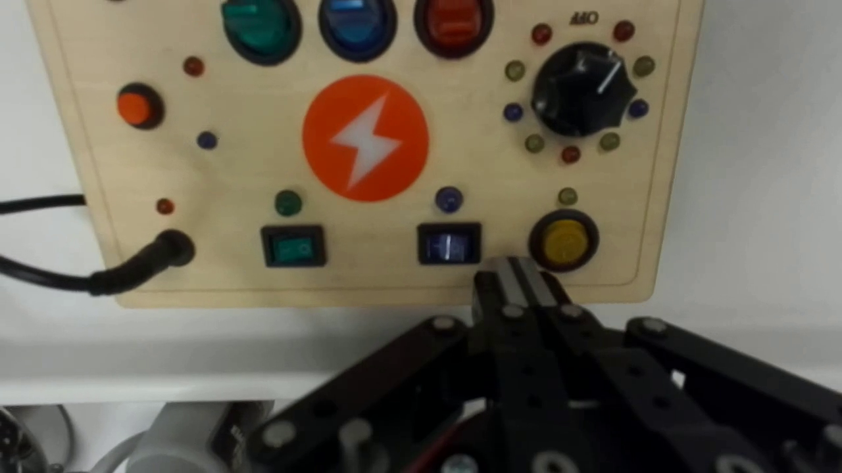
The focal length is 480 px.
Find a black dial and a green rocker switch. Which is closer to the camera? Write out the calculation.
Black dial: pixel (582, 90), depth: about 13.0 cm
Green rocker switch: pixel (293, 247), depth: about 16.2 cm
Depths: 13.0 < 16.2
Closer: black dial
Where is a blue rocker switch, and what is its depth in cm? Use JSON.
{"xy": [450, 244], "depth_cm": 15.9}
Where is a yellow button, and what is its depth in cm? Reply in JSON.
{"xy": [564, 241], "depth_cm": 15.4}
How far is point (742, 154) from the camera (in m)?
0.172
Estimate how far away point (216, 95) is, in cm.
14.7
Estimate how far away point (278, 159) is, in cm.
15.4
